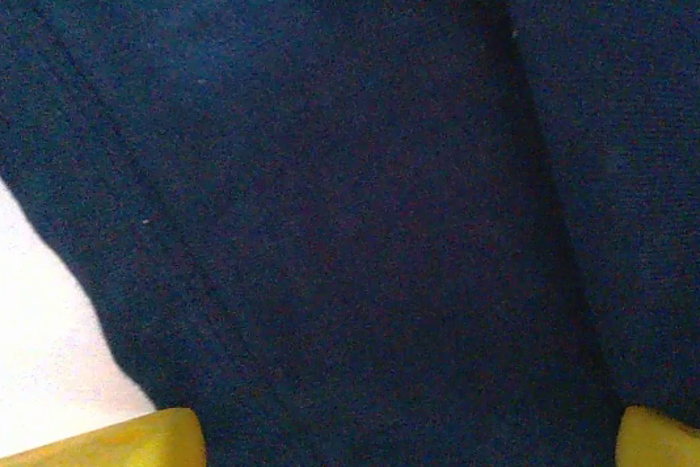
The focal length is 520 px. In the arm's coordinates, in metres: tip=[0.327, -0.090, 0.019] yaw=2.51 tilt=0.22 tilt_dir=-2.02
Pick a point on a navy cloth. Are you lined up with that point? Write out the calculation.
Navy cloth: at (292, 146)
Spot straight below the gripper: (410, 417)
Gap right in the image ≈ -0.019 m
Gap up in the image ≈ 0.052 m
Image right, in the arm's axes = (cos(yaw), sin(yaw)) = (cos(2.51), sin(2.51)) = (-0.807, 0.590)
Image up, in the arm's axes = (-sin(yaw), cos(yaw)) = (-0.590, -0.807)
Move = gap right · image right + gap up · image up = -0.019 · (-0.807, 0.590) + 0.052 · (-0.590, -0.807) = (-0.015, -0.053) m
New position = tip + move = (0.327, -0.090) + (-0.015, -0.053) = (0.312, -0.143) m
Distance to move = √((-0.015)² + (-0.053)²) = 0.055 m
Lined up (within 0.02 m)? 0.055 ≥ 0.02, so no
